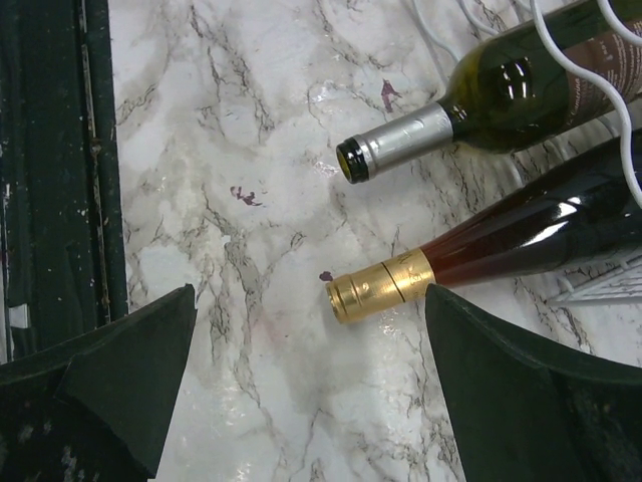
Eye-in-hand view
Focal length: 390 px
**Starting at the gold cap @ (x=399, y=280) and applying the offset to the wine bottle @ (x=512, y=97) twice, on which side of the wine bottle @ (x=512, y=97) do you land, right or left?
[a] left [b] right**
b

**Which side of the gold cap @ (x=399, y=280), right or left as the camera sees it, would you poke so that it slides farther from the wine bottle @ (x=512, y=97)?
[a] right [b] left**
a

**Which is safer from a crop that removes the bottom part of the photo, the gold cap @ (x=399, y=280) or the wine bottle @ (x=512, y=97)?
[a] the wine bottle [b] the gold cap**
a

